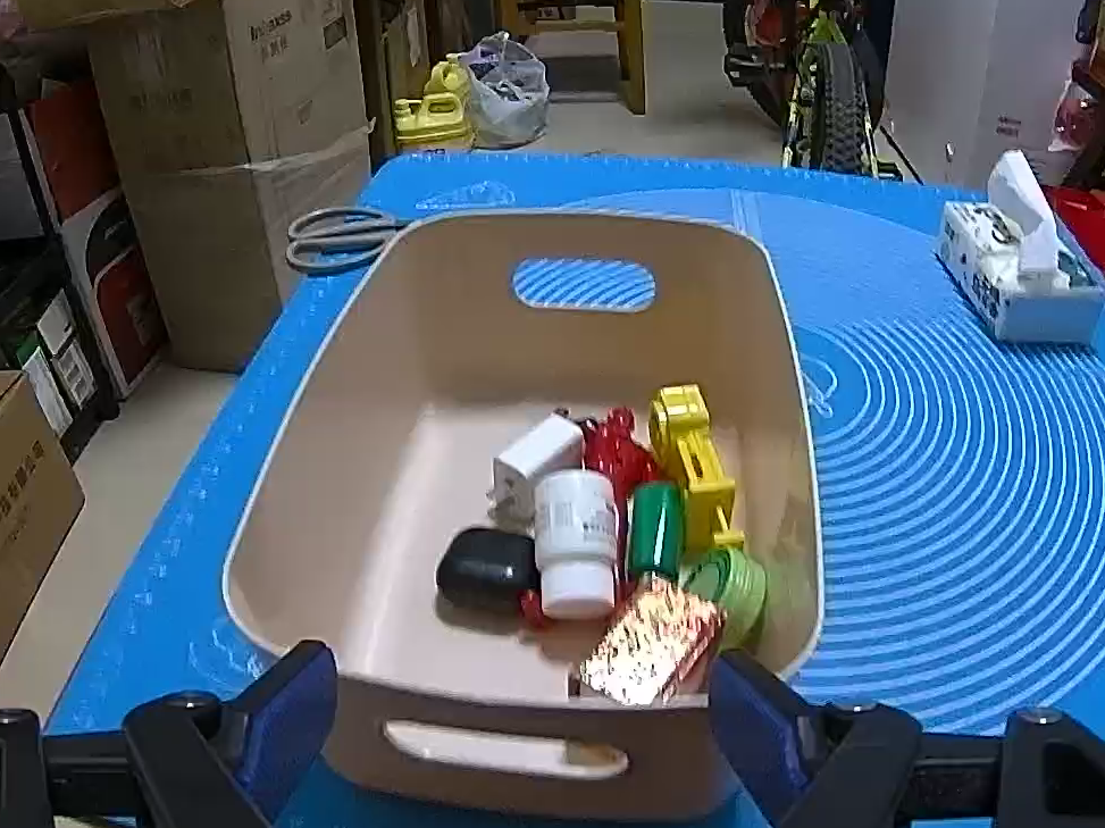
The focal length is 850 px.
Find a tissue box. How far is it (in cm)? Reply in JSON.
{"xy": [977, 242], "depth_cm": 58.2}
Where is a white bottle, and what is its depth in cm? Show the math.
Position in the image: (572, 503)
Endpoints: (575, 470), (579, 619)
Apparent size = √((579 - 575)² + (619 - 470)²) = 149 px
True size ≈ 6.9 cm
Distance from the camera = focal length · true size / apparent size = 850 · 6.9 / 149 = 39.4 cm
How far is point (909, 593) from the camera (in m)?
0.406
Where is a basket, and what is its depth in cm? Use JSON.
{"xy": [471, 329], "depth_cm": 50.8}
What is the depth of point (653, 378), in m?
0.512
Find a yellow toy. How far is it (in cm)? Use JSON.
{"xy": [686, 458], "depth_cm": 43.5}
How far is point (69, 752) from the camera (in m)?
0.089
